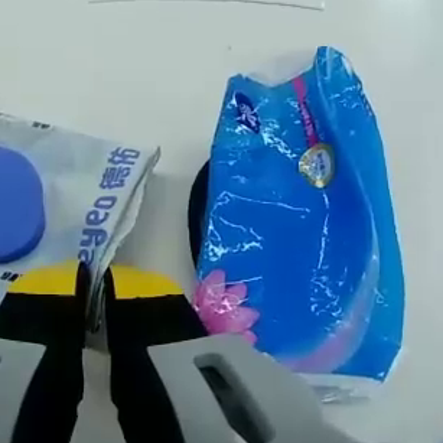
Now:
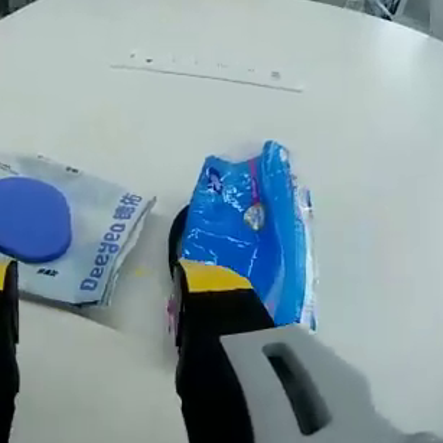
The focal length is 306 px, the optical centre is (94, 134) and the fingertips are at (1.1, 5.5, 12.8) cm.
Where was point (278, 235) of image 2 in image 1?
[363, 192]
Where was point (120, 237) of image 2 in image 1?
[109, 217]
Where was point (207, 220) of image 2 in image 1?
[242, 176]
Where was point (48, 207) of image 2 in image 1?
[12, 180]
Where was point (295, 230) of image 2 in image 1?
[384, 182]
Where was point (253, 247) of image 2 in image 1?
[320, 215]
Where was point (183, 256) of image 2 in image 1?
[209, 237]
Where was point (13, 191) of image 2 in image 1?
out of view
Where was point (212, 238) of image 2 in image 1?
[253, 206]
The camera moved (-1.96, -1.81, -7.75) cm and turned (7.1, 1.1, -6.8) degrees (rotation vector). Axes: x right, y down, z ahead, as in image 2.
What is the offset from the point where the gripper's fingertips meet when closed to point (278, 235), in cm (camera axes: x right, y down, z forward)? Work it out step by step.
Same point in image 1: (363, 192)
Lens distortion: too large to triangulate
Depth: about 15.0 cm
Right of the camera: about 10.9 cm
Down from the camera: about 6.0 cm
Offset = (right, down, depth) - fingertips = (10.9, 6.0, 15.0) - (1.1, 5.5, 12.8) = (9.8, 0.5, 2.2) cm
Between the fingers? no
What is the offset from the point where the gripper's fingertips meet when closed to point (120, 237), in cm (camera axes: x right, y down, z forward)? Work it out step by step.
Same point in image 1: (109, 217)
Lens distortion: small
Without the rotation = (109, 217) rotated by (-7.1, -1.1, 6.8) degrees = (91, 260)
Parallax in x = 91 - 120 = -29 px
Pixels from centre = 91 - 94 = -3 px
Depth = (focal length * move right - pixels from centre * move ahead) / parallax = (306 * (-1.96) - (-3) * (-7.75)) / (-29) = (-599.76 - 23.25) / (-29) = -623.01 / (-29) = 21.5 cm
Right of the camera: about 1.9 cm
Down from the camera: about 7.6 cm
Offset = (right, down, depth) - fingertips = (1.9, 7.6, 21.5) - (1.1, 5.5, 12.8) = (0.8, 2.1, 8.7) cm
Between the fingers? no
